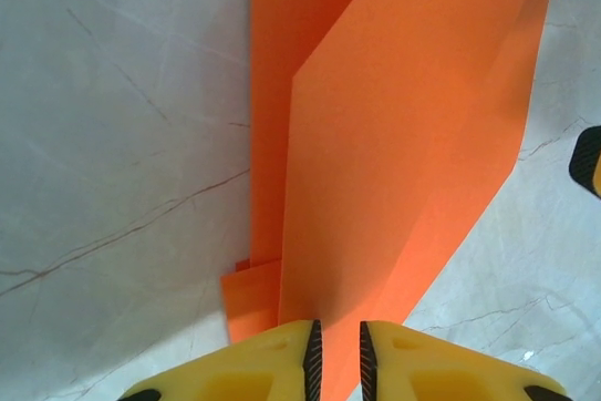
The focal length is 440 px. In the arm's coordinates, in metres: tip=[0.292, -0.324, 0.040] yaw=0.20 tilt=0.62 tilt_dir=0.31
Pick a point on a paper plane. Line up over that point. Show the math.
Paper plane: at (411, 133)
Spot straight below the gripper: (304, 306)
Offset right in the image ≈ 0.034 m
Offset up in the image ≈ 0.037 m
Image right, in the arm's axes = (cos(yaw), sin(yaw)) = (cos(0.20), sin(0.20)) = (0.980, 0.199)
Image up, in the arm's axes = (-sin(yaw), cos(yaw)) = (-0.199, 0.980)
Move = offset right × image right + offset up × image up = 0.034 × (0.980, 0.199) + 0.037 × (-0.199, 0.980) = (0.026, 0.043) m
Target = tip + move = (0.292, -0.324) + (0.026, 0.043) = (0.318, -0.281) m
Length of the move = √(0.026² + 0.043²) = 0.050 m
Lined up already (within 0.02 m)? 0.050 ≥ 0.02, so no
